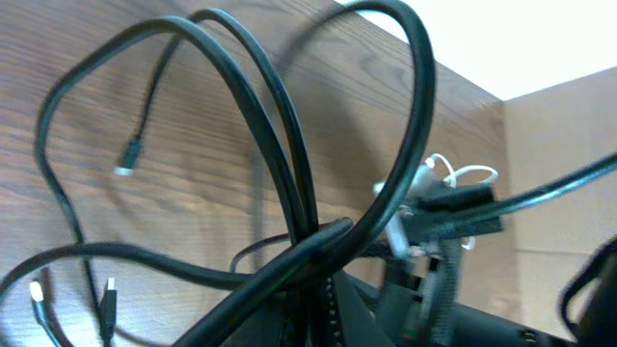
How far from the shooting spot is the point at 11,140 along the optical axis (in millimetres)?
247

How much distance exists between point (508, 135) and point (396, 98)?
0.473 meters

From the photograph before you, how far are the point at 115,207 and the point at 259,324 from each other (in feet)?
0.915

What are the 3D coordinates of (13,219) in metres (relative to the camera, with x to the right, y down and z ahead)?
(-0.232, 0.035, 0.242)

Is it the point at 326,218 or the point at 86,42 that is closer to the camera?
the point at 86,42

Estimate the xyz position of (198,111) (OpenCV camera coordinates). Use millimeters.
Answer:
(-123, -69, 342)

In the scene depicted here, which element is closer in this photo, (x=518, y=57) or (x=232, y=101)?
(x=232, y=101)

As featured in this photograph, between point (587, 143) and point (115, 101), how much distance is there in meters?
0.918

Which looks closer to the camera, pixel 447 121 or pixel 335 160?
pixel 335 160

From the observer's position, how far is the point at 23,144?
251mm

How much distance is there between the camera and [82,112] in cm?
27.8

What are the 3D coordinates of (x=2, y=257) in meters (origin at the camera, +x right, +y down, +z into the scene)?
(-0.234, 0.064, 0.236)

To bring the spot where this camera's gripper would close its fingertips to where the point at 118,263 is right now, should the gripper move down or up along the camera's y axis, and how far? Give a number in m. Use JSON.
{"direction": "down", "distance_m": 0.047}

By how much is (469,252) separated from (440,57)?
0.417 m

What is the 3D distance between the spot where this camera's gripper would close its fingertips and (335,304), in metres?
0.025

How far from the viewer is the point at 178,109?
0.330 metres

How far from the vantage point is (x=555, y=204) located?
74.4 cm

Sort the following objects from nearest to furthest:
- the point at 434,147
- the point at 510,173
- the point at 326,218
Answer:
the point at 326,218
the point at 434,147
the point at 510,173

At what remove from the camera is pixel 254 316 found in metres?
0.064

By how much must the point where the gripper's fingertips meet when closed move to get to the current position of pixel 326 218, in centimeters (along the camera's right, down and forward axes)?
(2.3, 2.7, 33.6)

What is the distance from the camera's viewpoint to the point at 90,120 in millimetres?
280

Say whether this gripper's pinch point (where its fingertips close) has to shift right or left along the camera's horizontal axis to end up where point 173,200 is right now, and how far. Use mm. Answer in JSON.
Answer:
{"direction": "left", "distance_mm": 138}

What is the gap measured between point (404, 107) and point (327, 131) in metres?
0.204

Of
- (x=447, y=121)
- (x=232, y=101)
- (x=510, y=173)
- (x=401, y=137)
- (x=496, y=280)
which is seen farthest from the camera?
(x=510, y=173)

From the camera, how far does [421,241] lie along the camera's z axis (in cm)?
15.6

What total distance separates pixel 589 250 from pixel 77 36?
97.1 centimetres

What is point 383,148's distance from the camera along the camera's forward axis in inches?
20.59
